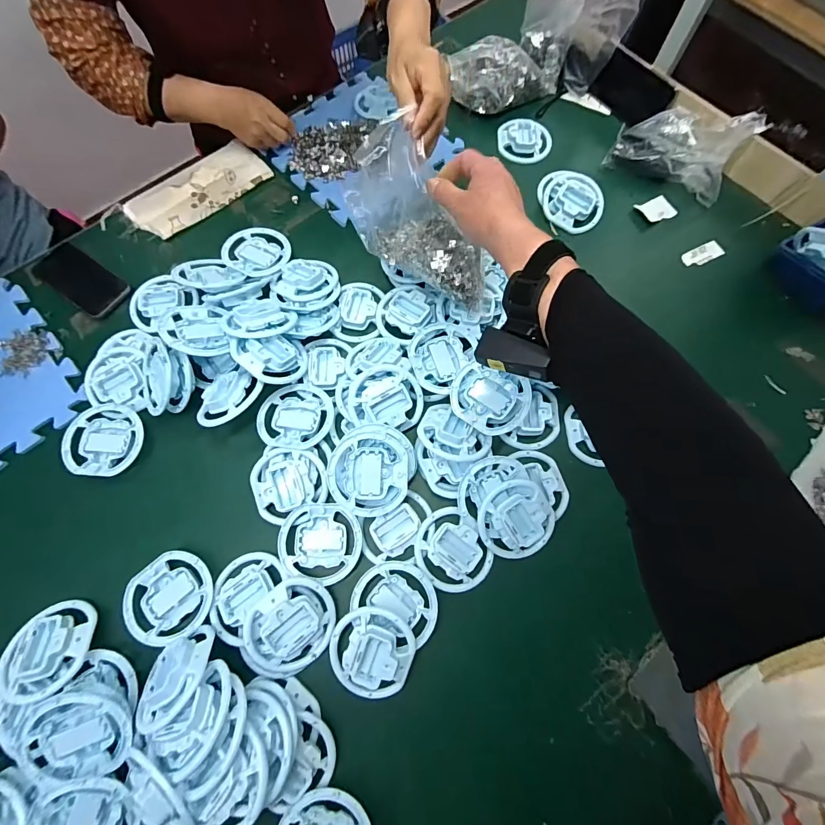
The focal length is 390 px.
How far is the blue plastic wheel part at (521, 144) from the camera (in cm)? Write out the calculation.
Endpoints: (496, 140), (552, 140)
Real span: about 10.3 cm
Span in the image = 552 - 496 = 56 px
Distance = focal length * real span / span in the image = 390 * 10.3 / 56 = 71.7 cm
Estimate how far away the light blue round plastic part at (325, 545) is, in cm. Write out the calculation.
Endpoints: (277, 545), (362, 545)
Real span: about 10.9 cm
Span in the image = 362 - 277 = 85 px
Distance = focal length * real span / span in the image = 390 * 10.9 / 85 = 50.0 cm
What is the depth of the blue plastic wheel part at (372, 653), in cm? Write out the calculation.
Endpoints: (373, 607), (373, 699)
Real span: about 11.1 cm
Span in the image = 699 - 607 = 92 px
Distance = focal length * real span / span in the image = 390 * 11.1 / 92 = 47.1 cm
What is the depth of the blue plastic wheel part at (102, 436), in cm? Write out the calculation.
Endpoints: (61, 439), (144, 439)
Real span: about 11.7 cm
Span in the image = 144 - 61 = 83 px
Distance = focal length * real span / span in the image = 390 * 11.7 / 83 = 55.0 cm
